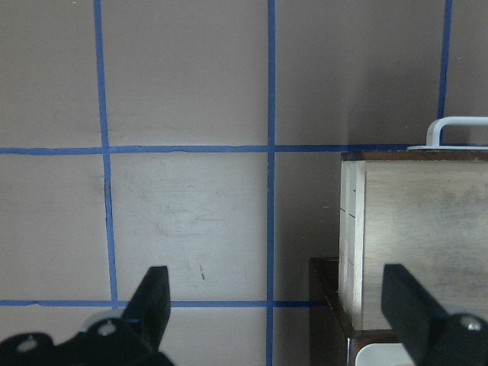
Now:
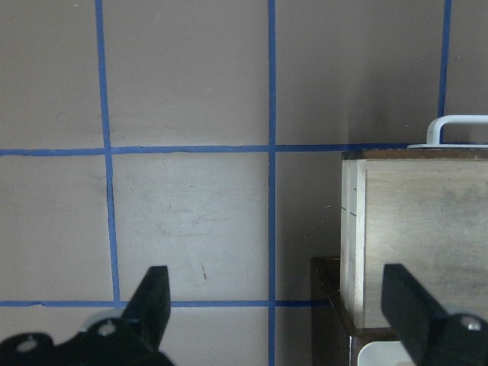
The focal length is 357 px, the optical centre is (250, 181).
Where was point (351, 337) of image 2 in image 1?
[349, 339]
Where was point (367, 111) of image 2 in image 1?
[367, 112]
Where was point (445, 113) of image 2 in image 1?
[445, 114]
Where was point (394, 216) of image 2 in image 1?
[393, 218]
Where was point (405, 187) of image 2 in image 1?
[404, 189]
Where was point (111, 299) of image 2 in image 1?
[109, 298]
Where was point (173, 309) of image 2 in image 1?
[172, 309]
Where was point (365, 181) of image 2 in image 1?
[364, 183]
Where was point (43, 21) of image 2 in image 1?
[41, 19]
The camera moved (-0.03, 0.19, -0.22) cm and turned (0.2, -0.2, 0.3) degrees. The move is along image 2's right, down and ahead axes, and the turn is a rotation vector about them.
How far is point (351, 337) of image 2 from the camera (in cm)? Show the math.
Same point in image 1: (349, 339)
Lens distortion: small
Corrected for the turn = (349, 339) rotated by (-0.2, 0.2, -0.3) degrees = (351, 340)
Parallax in y = 340 - 337 = 3 px, too small to triangulate
Depth by eye ~ 32.7 cm
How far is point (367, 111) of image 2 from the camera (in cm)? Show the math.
Same point in image 1: (367, 112)
Lens distortion: small
Corrected for the turn = (367, 112) rotated by (-0.2, 0.2, -0.3) degrees = (368, 113)
Parallax in y = 113 - 111 = 2 px, too small to triangulate
Depth by eye ~ 50.3 cm
